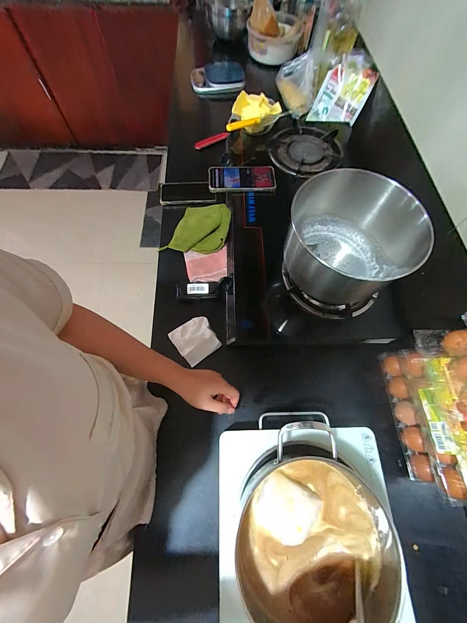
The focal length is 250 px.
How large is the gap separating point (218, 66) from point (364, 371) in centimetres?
130.8

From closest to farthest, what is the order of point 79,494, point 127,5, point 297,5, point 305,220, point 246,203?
point 79,494 → point 305,220 → point 246,203 → point 297,5 → point 127,5

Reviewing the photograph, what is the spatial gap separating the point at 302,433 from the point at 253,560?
0.190 meters

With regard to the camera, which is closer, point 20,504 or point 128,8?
point 20,504

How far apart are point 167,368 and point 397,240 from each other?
17.84 inches

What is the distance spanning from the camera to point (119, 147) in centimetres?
193.3

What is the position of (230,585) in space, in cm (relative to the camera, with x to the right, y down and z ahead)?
(-0.5, 40.1, 36.8)

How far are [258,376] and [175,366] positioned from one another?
0.657 ft

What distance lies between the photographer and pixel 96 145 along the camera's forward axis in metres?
1.904

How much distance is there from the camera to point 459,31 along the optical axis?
2.440ft

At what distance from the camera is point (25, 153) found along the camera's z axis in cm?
189.9

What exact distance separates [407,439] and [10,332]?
2.051ft

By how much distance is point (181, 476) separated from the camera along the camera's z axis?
70.3cm

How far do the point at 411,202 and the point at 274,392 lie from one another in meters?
0.419

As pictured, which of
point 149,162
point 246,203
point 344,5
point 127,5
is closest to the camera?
point 246,203

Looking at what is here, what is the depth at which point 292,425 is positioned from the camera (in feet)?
1.223

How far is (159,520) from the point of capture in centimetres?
65.7

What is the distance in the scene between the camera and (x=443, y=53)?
2.593 feet

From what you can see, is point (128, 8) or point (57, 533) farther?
point (128, 8)

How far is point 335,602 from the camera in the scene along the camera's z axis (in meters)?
0.342

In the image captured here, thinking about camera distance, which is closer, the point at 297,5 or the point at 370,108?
the point at 370,108

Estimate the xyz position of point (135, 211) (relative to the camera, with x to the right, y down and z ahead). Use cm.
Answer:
(-73.9, -75.2, 189.6)

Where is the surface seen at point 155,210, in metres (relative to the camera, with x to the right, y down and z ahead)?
(-0.539, -0.698, 1.737)
